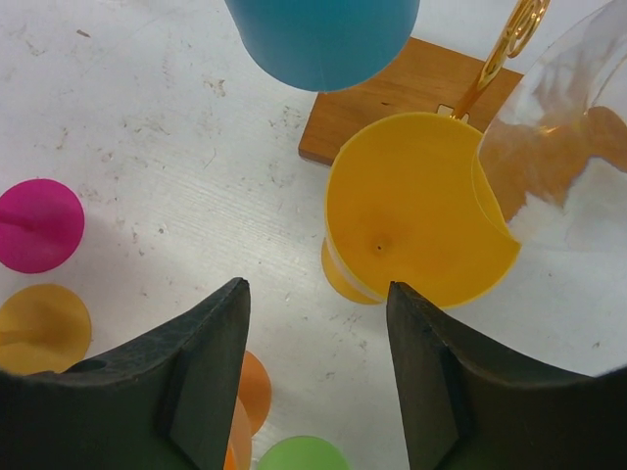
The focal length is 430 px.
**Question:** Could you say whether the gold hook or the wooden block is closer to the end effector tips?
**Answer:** The gold hook

